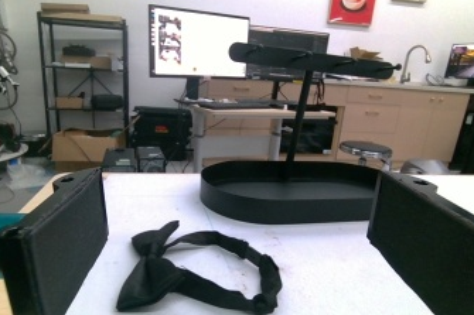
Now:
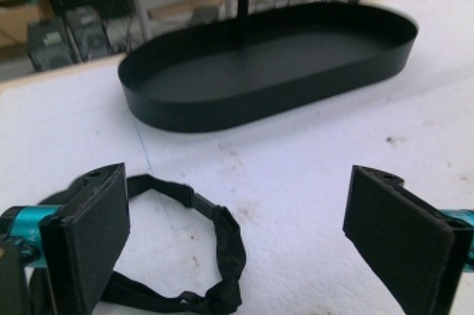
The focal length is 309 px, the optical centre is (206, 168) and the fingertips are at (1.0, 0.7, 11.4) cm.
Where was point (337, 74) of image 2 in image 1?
[355, 204]
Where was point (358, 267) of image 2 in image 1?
[363, 313]
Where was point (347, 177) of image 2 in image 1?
[359, 265]
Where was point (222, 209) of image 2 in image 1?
[268, 257]
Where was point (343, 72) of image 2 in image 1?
[359, 204]
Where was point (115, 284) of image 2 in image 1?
[190, 280]
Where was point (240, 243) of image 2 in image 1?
[279, 277]
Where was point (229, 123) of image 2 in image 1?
[274, 221]
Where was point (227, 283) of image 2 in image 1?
[268, 292]
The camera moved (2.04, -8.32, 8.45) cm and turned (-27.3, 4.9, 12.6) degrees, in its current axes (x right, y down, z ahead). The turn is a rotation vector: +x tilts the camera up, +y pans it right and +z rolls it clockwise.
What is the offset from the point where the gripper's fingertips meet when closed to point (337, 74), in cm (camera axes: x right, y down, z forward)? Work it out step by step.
In image 1: (355, 204)
Lens distortion: small
With the camera's turn undone = (355, 204) rotated by (27.3, -4.9, -12.6) degrees = (322, 21)
Parallax in y = 21 - 74 = -53 px
Pixels from centre = 21 - 168 = -147 px
Depth = (focal length * move down - pixels from centre * move ahead) / parallax = (309 * (-8.32) - (-147) * 8.45) / (-53) = (-2570.88 - (-1242.15)) / (-53) = -1328.73 / (-53) = 25.1 cm
Right of the camera = (x - centre x) * depth / focal length = (337 - 206) * 25.1 / 309 = 10.6 cm
Down from the camera = (y - centre y) * depth / focal length = (74 - 168) * 25.1 / 309 = -7.6 cm
Offset = (right, down, depth) - fingertips = (10.6, -7.6, 25.1) - (1.0, 0.7, 11.4) = (9.6, -8.3, 13.7) cm
Between the fingers? no
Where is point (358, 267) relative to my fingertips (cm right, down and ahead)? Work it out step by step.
In image 1: (363, 313)
Lens distortion: small
With the camera's turn undone = (363, 313) rotated by (27.3, -4.9, -12.6) degrees = (330, 125)
Parallax in y = 125 - 267 = -142 px
Pixels from centre = 125 - 168 = -43 px
Depth = (focal length * move down - pixels from centre * move ahead) / parallax = (309 * (-8.32) - (-43) * 8.45) / (-142) = (-2570.88 - (-363.35)) / (-142) = -2207.53 / (-142) = 15.5 cm
Right of the camera: about 7.8 cm
Down from the camera: about 5.1 cm
Offset = (right, down, depth) - fingertips = (7.8, 5.1, 15.5) - (1.0, 0.7, 11.4) = (6.8, 4.4, 4.1) cm
Between the fingers? no
